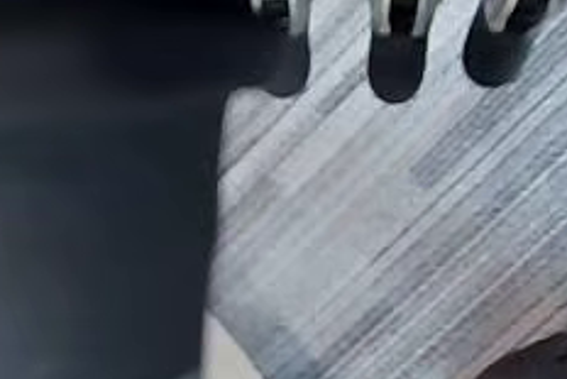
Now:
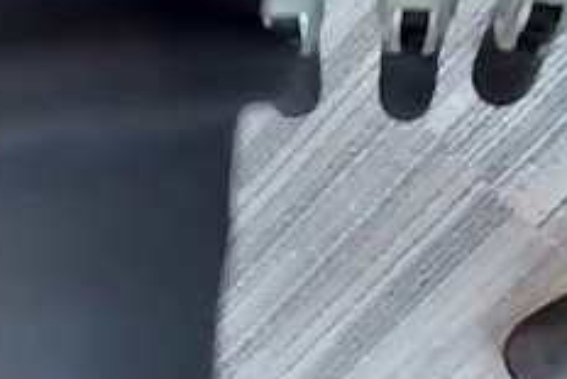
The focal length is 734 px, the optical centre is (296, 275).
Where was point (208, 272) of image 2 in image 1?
on the gripper
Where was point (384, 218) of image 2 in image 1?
out of view
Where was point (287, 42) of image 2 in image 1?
on the gripper
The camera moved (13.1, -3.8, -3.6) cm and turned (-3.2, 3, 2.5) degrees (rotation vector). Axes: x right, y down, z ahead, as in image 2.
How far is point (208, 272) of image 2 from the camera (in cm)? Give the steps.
Match in image 1: it moves with the camera, so can't triangulate
Depth by eye ≈ 6.1 cm
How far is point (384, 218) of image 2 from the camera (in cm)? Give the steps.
Match in image 1: out of view, so can't triangulate
Depth by eye ≈ 63.3 cm
